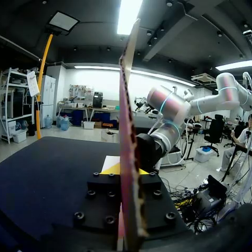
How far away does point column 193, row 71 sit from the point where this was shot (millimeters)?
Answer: Around 4249 mm
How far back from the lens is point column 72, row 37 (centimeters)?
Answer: Around 271.2 cm
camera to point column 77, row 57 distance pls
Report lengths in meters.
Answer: Around 3.829 m
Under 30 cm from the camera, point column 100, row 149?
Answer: No
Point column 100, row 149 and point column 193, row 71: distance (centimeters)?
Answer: Around 581.5 cm
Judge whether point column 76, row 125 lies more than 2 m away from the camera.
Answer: Yes
